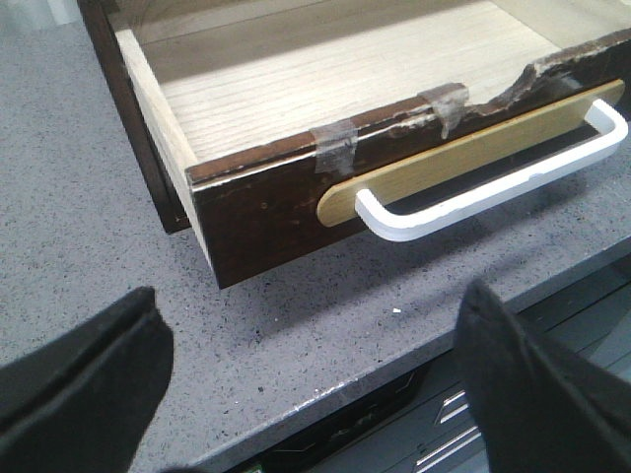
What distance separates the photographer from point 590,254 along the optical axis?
0.390 metres

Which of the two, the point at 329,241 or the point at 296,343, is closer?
the point at 329,241

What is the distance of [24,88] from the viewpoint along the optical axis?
0.570 meters

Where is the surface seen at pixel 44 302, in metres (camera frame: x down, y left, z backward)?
(0.067, 0.206, -0.371)

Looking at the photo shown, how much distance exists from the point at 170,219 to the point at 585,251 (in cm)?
33.9

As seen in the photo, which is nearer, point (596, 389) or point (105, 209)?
point (596, 389)

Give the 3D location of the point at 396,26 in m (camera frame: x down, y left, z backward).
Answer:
(-0.153, -0.065, -0.395)

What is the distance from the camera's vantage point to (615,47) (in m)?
0.251

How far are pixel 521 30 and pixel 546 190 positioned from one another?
14.1 cm

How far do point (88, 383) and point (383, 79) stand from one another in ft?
1.007

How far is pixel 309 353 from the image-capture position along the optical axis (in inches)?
13.38

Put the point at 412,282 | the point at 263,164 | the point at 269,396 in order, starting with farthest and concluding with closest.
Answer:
the point at 412,282, the point at 269,396, the point at 263,164

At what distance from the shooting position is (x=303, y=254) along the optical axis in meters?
0.256

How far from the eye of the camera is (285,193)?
0.705 feet

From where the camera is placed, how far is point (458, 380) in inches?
19.64

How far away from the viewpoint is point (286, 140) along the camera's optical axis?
204 millimetres

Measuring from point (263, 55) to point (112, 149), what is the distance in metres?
0.211

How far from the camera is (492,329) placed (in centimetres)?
9.3

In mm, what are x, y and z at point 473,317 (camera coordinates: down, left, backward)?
(21, -33, -101)

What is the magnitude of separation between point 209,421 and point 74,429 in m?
0.259

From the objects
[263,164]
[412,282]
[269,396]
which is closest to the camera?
[263,164]

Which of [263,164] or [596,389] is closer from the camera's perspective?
[596,389]

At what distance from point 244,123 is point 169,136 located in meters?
0.097
